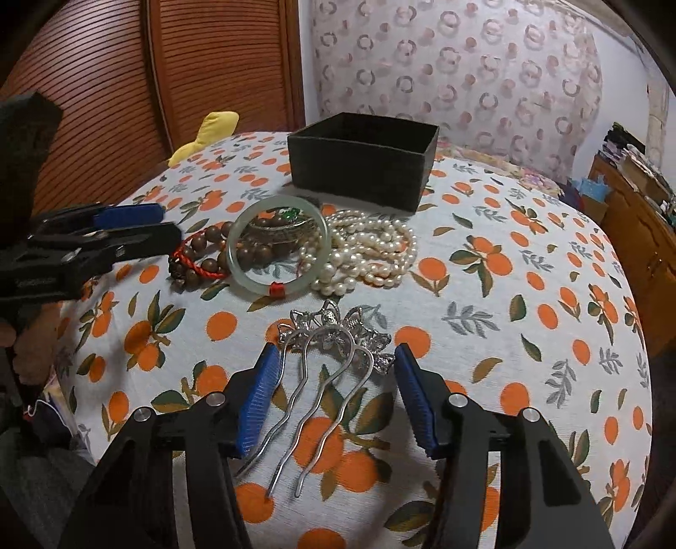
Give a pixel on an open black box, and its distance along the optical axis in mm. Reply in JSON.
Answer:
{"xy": [363, 158], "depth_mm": 199}

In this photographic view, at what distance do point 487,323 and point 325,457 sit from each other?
0.397ft

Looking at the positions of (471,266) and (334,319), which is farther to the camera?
(471,266)

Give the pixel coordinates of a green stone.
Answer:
(291, 213)

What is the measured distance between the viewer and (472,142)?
1.598 m

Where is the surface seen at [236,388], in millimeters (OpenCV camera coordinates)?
(-35, 36, 82)

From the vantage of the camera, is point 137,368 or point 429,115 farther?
point 429,115

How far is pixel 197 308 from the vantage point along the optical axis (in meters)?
0.157

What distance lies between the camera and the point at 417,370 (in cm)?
9.5

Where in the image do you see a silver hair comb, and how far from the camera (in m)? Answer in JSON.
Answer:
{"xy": [329, 318], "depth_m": 0.146}

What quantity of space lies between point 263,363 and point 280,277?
82mm

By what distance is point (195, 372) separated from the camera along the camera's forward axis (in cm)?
12.7

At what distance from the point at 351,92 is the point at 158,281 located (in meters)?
2.247

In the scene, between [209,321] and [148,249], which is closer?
[148,249]

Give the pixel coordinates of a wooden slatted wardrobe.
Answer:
(148, 84)

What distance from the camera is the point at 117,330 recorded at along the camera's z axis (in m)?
0.143

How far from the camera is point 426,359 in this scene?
0.428ft

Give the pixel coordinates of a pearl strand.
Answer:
(367,249)

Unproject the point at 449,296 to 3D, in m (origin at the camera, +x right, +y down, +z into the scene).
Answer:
(0.073, 0.007, 0.157)

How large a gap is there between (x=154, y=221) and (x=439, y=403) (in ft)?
0.722

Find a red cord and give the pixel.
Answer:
[192,266]

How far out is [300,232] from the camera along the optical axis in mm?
175

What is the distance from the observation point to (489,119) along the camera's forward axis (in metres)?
1.390
